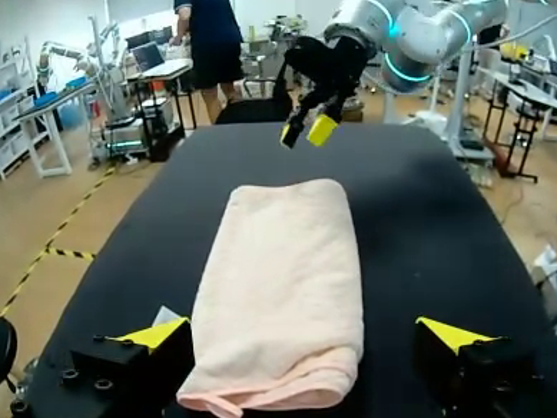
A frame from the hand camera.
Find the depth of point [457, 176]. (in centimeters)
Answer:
55.2
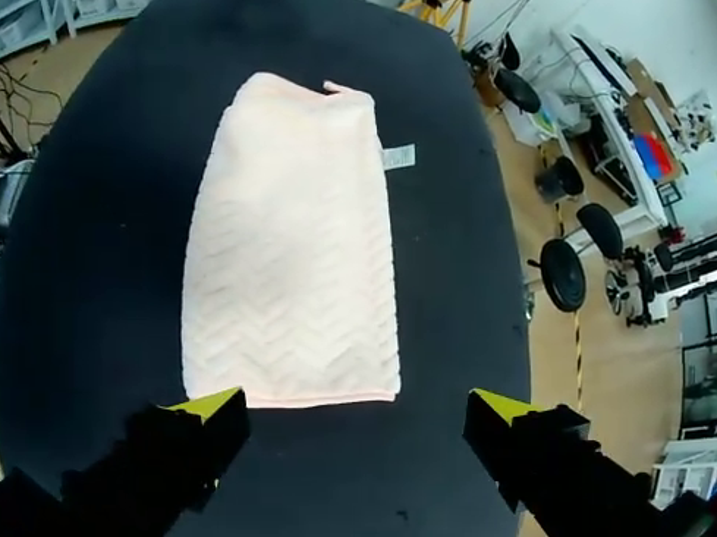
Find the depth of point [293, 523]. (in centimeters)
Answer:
21.7
